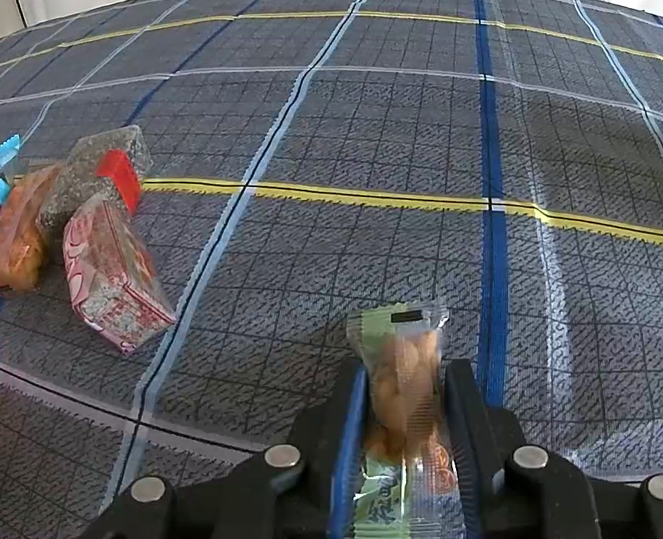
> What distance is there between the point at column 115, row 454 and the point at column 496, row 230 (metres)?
approx. 0.157 m
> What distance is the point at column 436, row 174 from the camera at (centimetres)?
approx. 18.4 cm
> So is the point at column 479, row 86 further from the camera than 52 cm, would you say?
nope
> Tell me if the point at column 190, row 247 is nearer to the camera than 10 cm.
nope
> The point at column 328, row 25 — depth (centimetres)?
approx. 30.5 cm
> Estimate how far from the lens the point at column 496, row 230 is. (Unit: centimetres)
approx. 16.1 cm
